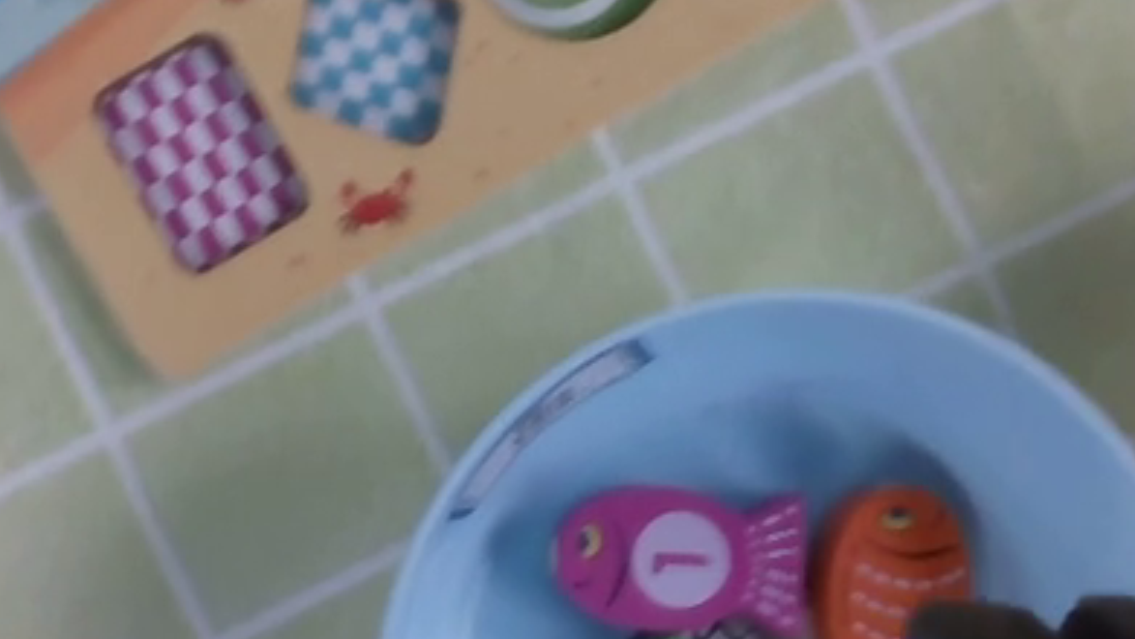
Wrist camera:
The overall length of the pink fish at [657, 559] works out to 3.9 centimeters.
The real-world width of the pink fish at [657, 559] is close to 2.2 centimeters.
